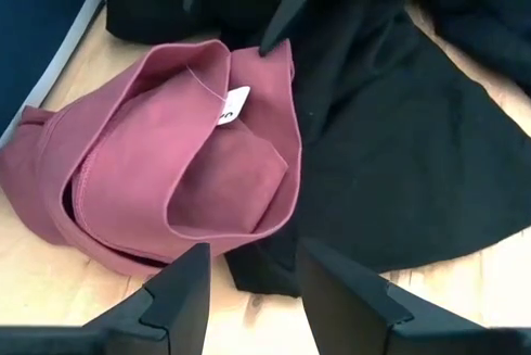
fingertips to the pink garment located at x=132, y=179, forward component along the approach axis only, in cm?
roughly 4.3 centimeters
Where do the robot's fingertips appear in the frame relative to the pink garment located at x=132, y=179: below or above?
below
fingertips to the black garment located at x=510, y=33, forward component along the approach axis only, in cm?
roughly 18.0 centimeters
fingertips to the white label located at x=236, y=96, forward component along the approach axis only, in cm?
roughly 10.2 centimeters
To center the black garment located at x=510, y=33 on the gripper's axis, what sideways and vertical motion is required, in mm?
196 millimeters right and 82 millimeters up
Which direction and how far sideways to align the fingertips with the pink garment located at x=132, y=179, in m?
0.048 meters left
